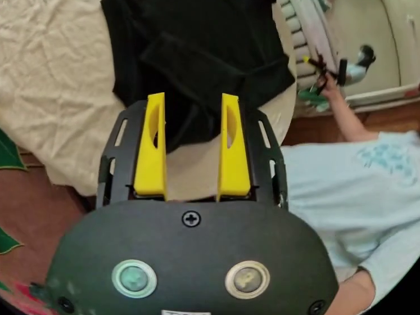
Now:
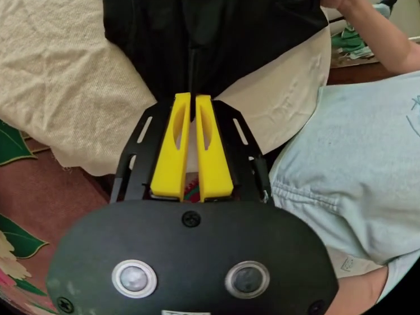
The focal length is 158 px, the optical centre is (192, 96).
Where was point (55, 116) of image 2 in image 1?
[63, 148]
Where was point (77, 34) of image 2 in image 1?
[87, 90]
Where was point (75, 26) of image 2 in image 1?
[86, 84]
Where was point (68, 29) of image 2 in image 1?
[80, 84]
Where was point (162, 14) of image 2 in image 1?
[152, 85]
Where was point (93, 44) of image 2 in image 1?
[99, 100]
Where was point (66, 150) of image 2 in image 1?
[67, 174]
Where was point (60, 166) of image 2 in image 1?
[49, 182]
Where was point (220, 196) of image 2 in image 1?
on the gripper
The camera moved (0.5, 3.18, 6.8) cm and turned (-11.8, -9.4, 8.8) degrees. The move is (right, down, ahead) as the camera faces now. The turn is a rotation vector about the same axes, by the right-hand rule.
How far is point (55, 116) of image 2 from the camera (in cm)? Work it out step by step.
Same point in image 1: (63, 148)
Lens distortion: too large to triangulate
Depth ≈ 10.9 cm
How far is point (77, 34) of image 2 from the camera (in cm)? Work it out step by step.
Same point in image 1: (87, 90)
Lens distortion: too large to triangulate
Depth ≈ 12.0 cm
